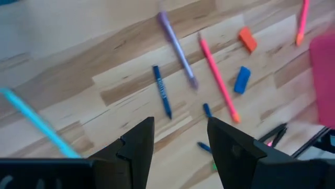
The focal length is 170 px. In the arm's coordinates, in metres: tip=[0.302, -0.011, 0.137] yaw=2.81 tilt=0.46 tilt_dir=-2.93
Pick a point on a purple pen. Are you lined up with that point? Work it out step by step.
Purple pen: at (178, 47)
Going straight down, the gripper lands at: (134, 97)
Gap right in the picture ≈ 0.069 m
Gap up in the picture ≈ 0.076 m
Picture right, in the arm's axes = (cos(yaw), sin(yaw)) = (cos(2.81), sin(2.81)) = (-0.946, 0.326)
Picture up, in the arm's axes = (-sin(yaw), cos(yaw)) = (-0.326, -0.946)
Move = gap right × picture right + gap up × picture up = 0.069 × (-0.946, 0.326) + 0.076 × (-0.326, -0.946) = (-0.090, -0.049) m
Goal = tip + move = (0.302, -0.011) + (-0.090, -0.049) = (0.212, -0.060) m
Length of the move = √((-0.090)² + (-0.049)²) = 0.102 m
Lined up (within 0.02 m)? 0.102 ≥ 0.02, so no
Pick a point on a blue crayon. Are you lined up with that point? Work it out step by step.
Blue crayon: at (162, 97)
Going straight down, the gripper lands at: (134, 97)
Gap right in the picture ≈ 0.044 m
Gap up in the picture ≈ -0.002 m
Picture right, in the arm's axes = (cos(yaw), sin(yaw)) = (cos(2.81), sin(2.81)) = (-0.946, 0.326)
Picture up, in the arm's axes = (-sin(yaw), cos(yaw)) = (-0.326, -0.946)
Move = gap right × picture right + gap up × picture up = 0.044 × (-0.946, 0.326) + (-0.002) × (-0.326, -0.946) = (-0.041, 0.016) m
Goal = tip + move = (0.302, -0.011) + (-0.041, 0.016) = (0.261, 0.005) m
Length of the move = √((-0.041)² + 0.016²) = 0.044 m
Lined up (within 0.02 m)? 0.044 ≥ 0.02, so no
